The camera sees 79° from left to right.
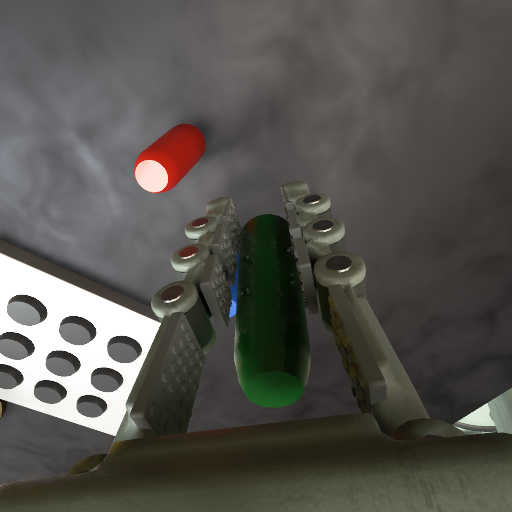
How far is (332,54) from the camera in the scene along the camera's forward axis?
0.22 m

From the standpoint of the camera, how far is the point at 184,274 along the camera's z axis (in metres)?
0.12

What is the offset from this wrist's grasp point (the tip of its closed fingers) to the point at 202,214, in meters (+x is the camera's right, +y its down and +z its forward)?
(-0.051, -0.024, 0.137)

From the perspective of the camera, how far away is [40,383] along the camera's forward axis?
0.38 m

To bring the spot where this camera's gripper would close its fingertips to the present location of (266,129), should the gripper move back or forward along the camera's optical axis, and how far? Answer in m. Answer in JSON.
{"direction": "forward", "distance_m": 0.100}

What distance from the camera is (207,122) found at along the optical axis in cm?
24.7

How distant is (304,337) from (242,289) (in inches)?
1.30

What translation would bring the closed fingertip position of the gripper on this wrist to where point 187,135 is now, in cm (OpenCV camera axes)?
(-5.1, -7.1, 7.1)

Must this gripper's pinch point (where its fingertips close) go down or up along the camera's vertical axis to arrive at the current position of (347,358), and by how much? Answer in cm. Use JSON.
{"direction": "down", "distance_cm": 4.0}

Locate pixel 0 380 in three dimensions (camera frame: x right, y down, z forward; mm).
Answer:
(-301, 147, 366)

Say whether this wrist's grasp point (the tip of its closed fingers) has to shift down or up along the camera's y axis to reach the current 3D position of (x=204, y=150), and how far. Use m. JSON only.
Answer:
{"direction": "up", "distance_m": 0.072}

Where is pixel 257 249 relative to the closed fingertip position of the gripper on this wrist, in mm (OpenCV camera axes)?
(-2, 11, -10)

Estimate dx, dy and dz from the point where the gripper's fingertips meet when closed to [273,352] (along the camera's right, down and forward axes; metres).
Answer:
(0.003, 0.043, -0.056)

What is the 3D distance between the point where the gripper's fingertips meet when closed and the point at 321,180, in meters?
0.14

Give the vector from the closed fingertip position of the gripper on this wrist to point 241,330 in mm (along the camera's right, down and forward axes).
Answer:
(-7, 39, -44)

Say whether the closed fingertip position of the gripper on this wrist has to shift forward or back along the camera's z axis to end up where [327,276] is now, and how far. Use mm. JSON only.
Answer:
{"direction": "back", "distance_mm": 60}

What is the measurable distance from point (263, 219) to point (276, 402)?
0.09 meters

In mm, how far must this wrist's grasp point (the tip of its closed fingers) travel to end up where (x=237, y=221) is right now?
21

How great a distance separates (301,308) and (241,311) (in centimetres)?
2.2

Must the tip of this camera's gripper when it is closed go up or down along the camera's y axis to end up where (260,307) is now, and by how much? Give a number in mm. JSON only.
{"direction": "down", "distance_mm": 32}
